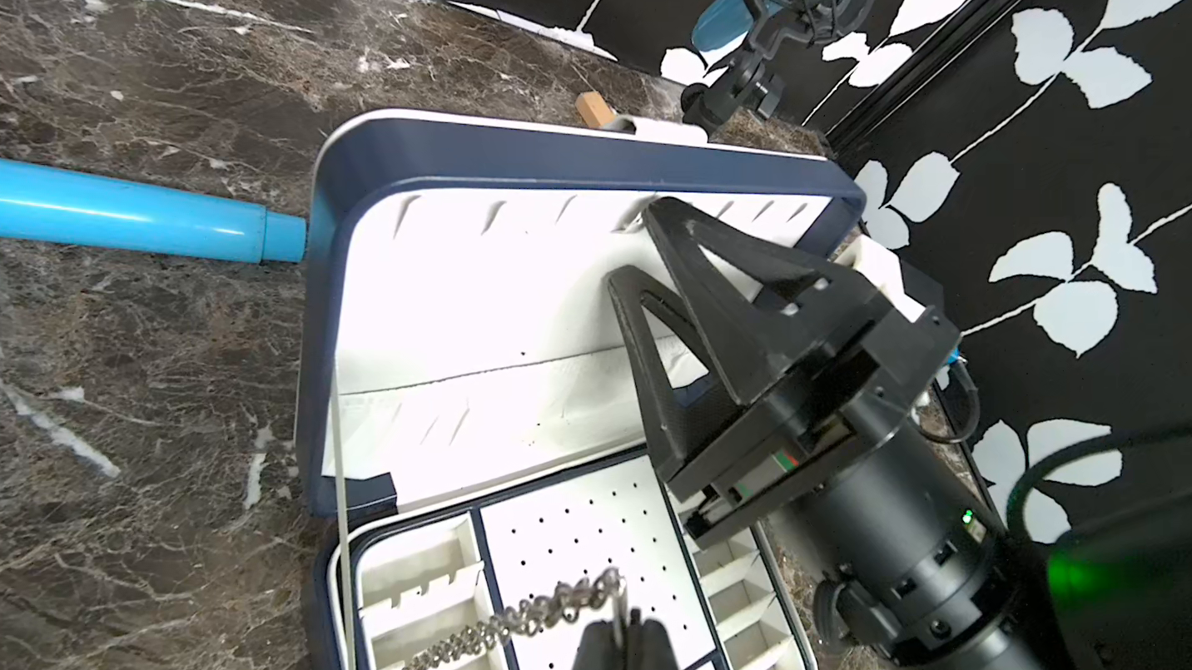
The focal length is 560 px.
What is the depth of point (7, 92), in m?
0.295
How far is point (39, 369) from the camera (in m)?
0.254
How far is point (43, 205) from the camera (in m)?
0.258
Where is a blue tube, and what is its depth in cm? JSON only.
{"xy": [216, 223], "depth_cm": 29.6}
